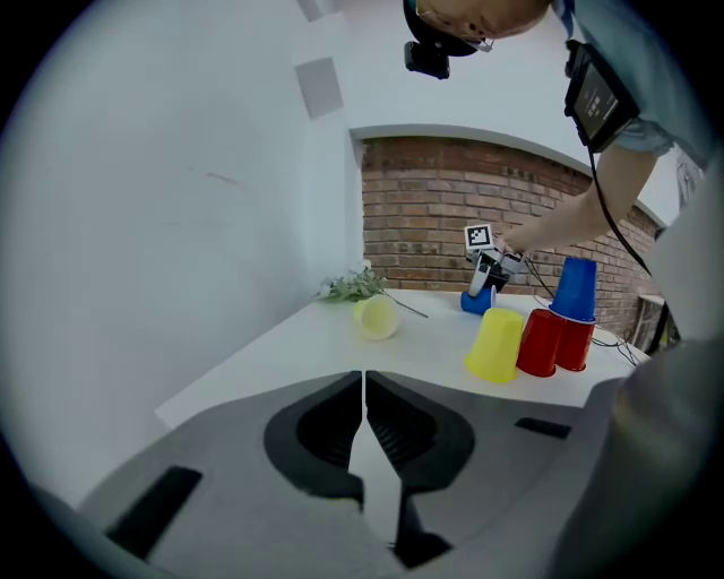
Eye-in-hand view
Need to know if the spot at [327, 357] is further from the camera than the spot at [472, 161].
No.
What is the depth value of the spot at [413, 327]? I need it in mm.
321 mm.
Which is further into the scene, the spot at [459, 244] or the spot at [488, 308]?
The spot at [459, 244].
